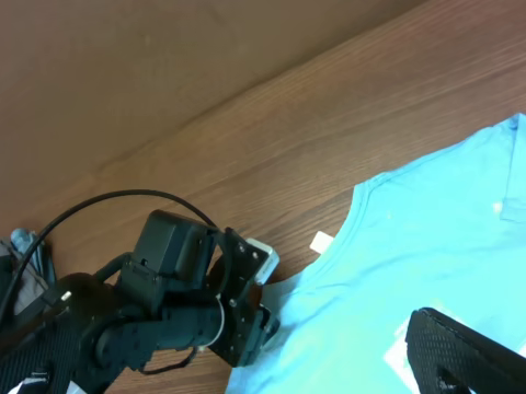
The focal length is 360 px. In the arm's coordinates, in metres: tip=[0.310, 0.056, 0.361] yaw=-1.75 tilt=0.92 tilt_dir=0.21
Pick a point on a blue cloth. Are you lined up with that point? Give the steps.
Blue cloth: at (466, 240)
Where the gripper would land, going straight down: (392, 341)
Gap right in the image ≈ 0.095 m
Gap up in the image ≈ 0.107 m
Image right, in the arm's axes = (cos(yaw), sin(yaw)) = (cos(-1.75), sin(-1.75)) = (-0.178, -0.984)
Image up, in the arm's axes = (-sin(yaw), cos(yaw)) = (0.984, -0.178)
Move = gap right · image right + gap up · image up = 0.095 · (-0.178, -0.984) + 0.107 · (0.984, -0.178) = (0.088, -0.113) m
Target = tip + move = (0.310, 0.056) + (0.088, -0.113) = (0.398, -0.057) m
Length of the move = √(0.088² + (-0.113)²) = 0.143 m
Lined up (within 0.02 m)? 0.143 ≥ 0.02, so no
